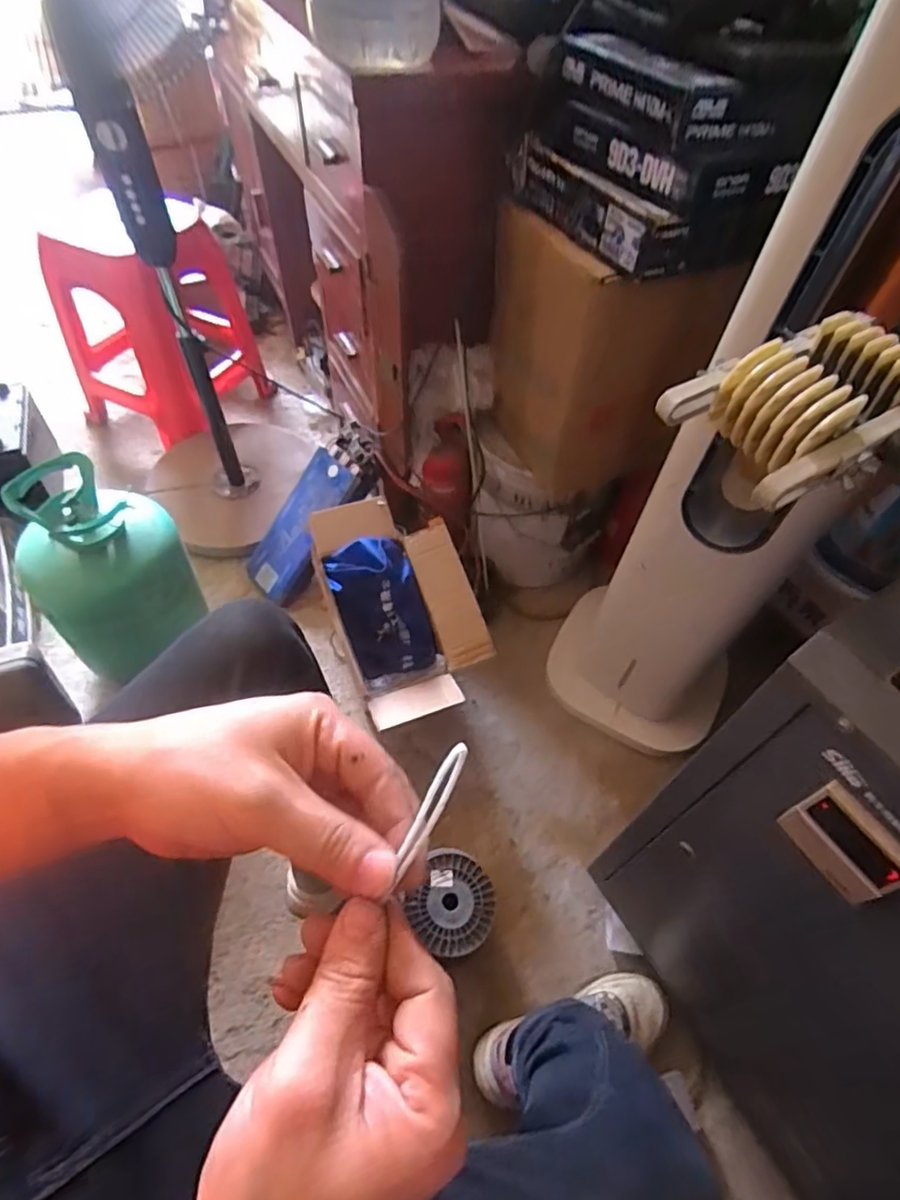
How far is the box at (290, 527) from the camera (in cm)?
125.4
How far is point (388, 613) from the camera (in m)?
0.991
